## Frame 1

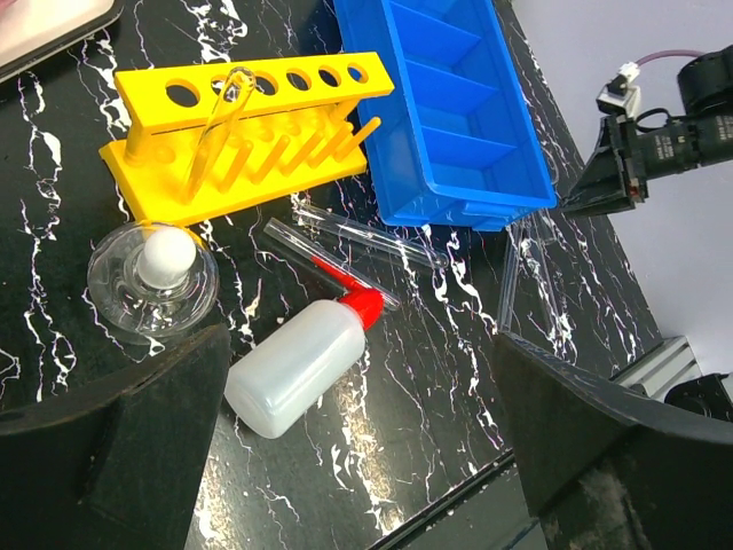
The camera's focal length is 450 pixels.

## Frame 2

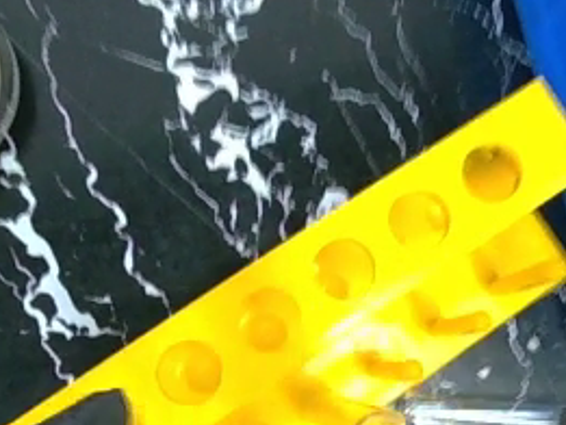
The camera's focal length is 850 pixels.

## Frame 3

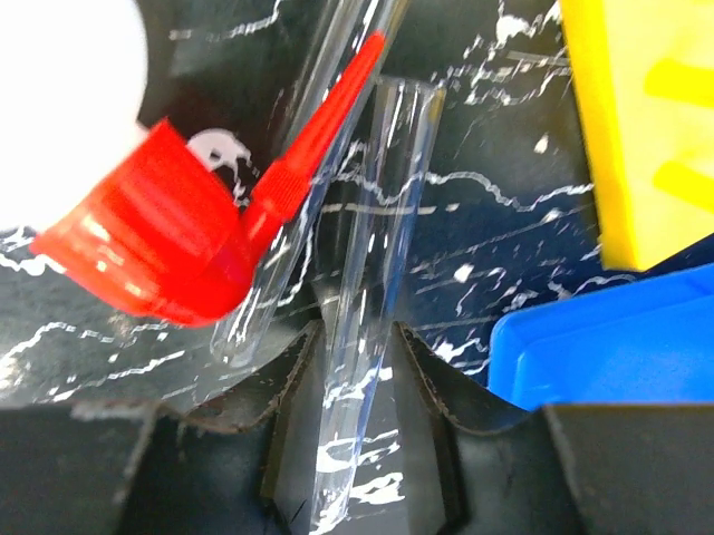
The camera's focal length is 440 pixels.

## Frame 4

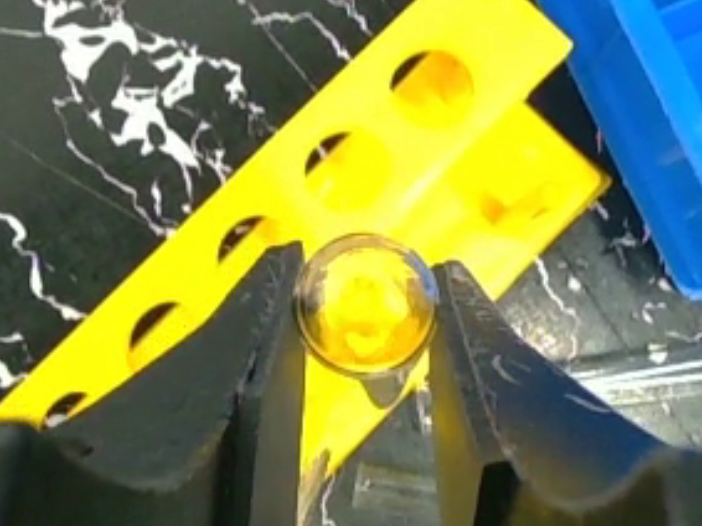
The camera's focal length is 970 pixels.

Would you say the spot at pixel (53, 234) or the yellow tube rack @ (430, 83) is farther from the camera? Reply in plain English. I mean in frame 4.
The farther one is the spot at pixel (53, 234).
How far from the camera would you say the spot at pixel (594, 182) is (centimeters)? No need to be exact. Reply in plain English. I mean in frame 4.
The spot at pixel (594, 182) sits about 32 centimetres away.
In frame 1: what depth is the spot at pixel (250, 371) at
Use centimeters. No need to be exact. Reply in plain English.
Close to 30 centimetres.
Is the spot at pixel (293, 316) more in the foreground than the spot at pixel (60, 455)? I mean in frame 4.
No.
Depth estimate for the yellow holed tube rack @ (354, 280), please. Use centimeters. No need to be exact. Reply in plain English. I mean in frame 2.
Close to 29 centimetres.
